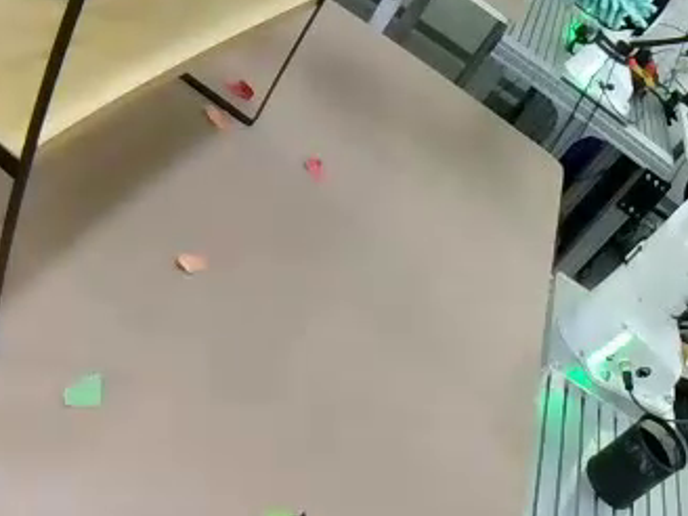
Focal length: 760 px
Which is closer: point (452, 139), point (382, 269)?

Going with point (382, 269).

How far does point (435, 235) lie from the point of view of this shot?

Depth: 0.810 m.

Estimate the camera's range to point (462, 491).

The depth is 0.574 m.

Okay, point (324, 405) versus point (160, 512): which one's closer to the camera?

point (160, 512)

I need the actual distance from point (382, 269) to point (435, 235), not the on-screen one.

Somewhere around 0.111 m.

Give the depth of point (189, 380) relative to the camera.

Roughly 0.530 m.

